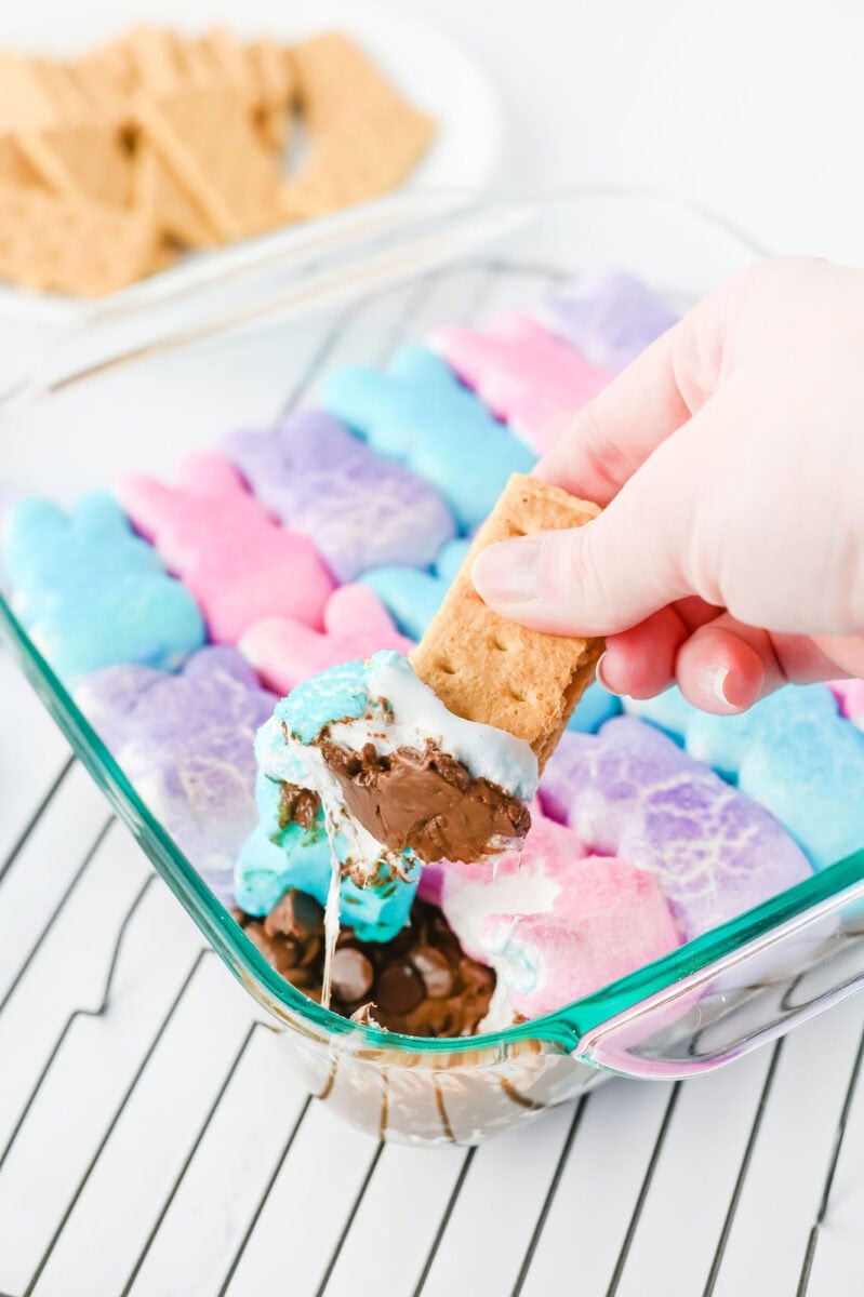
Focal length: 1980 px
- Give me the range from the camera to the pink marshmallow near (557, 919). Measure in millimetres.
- 393 millimeters
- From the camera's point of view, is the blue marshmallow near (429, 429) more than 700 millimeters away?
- No
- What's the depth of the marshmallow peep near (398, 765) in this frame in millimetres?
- 355 millimeters
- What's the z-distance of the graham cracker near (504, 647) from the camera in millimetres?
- 382 millimeters
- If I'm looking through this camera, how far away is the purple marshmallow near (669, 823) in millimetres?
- 420 millimeters
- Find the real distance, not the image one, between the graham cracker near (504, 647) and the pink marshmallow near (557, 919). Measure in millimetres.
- 56 millimeters
